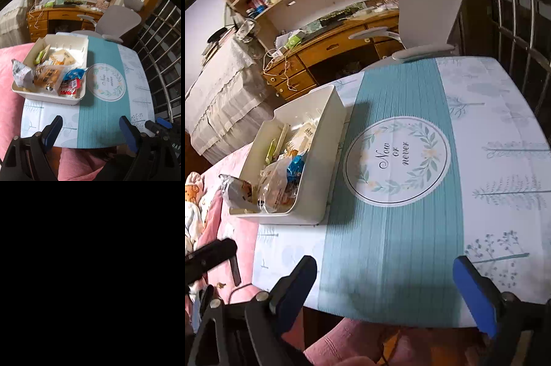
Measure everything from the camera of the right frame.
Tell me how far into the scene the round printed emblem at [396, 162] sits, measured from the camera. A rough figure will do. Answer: About 33 cm
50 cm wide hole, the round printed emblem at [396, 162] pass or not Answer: Yes
